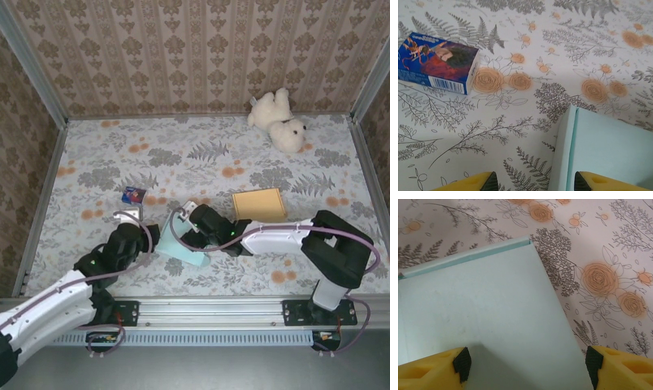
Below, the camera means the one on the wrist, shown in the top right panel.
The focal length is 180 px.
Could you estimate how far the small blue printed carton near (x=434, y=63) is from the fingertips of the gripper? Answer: 16.1 cm.
